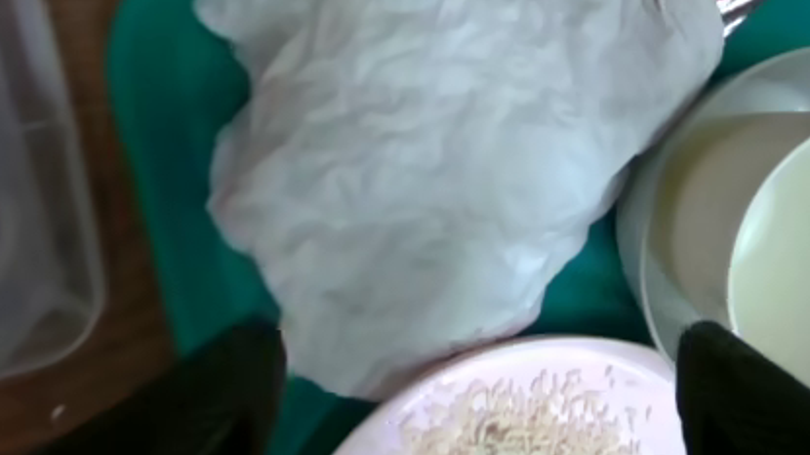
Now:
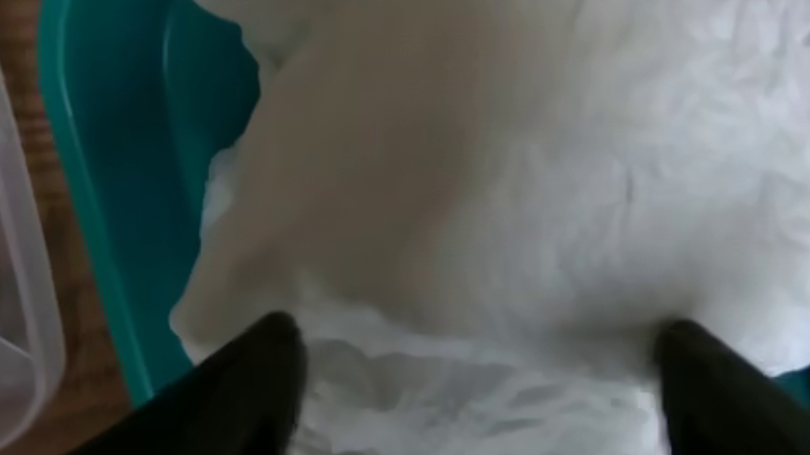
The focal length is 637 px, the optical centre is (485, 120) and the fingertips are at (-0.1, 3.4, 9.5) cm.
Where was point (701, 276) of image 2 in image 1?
[516, 145]
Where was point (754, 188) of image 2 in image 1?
[538, 95]
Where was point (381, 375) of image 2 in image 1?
[342, 238]
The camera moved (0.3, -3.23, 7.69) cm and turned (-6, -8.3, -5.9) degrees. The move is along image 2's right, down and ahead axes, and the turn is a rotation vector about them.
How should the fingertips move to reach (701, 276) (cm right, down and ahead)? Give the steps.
Same point in image 1: (516, 145)
Lens distortion: small
Without the rotation = (516, 145) rotated by (6, 8.3, 5.9) degrees = (610, 86)
Shift in y = 86 - 276 = -190 px
Pixels from centre = 86 - 120 = -34 px
Depth = (focal length × move down - pixels from centre × move ahead) / shift = (637 × (-3.23) - (-34) × 7.69) / (-190) = (-2057.51 - (-261.46)) / (-190) = -1796.05 / (-190) = 9.5 cm
Right of the camera = (x - centre x) × depth / focal length = (701 - 485) × 9.5 / 637 = 3.2 cm
Down from the camera = (y - centre y) × depth / focal length = (276 - 120) × 9.5 / 637 = 2.3 cm
Offset = (right, down, depth) - fingertips = (3.2, 2.3, 9.5) - (-0.1, 3.4, 9.5) = (3.3, -1.1, 0.0) cm
Would closing now pinch that exact spot? maybe
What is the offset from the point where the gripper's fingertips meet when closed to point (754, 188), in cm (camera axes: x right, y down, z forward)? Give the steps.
Same point in image 1: (538, 95)
Lens distortion: small
Without the rotation = (538, 95) rotated by (6, 8.3, 5.9) degrees = (639, 37)
Shift in y = 37 - 188 = -151 px
Pixels from centre = 37 - 120 = -83 px
Depth = (focal length × move down - pixels from centre × move ahead) / shift = (637 × (-3.23) - (-83) × 7.69) / (-151) = (-2057.51 - (-638.27)) / (-151) = -1419.24 / (-151) = 9.4 cm
Right of the camera = (x - centre x) × depth / focal length = (754 - 485) × 9.4 / 637 = 4.0 cm
Down from the camera = (y - centre y) × depth / focal length = (188 - 120) × 9.4 / 637 = 1.0 cm
Offset = (right, down, depth) - fingertips = (4.0, 1.0, 9.4) - (-0.1, 3.4, 9.5) = (4.1, -2.4, -0.1) cm
Would closing now pinch that exact spot? no
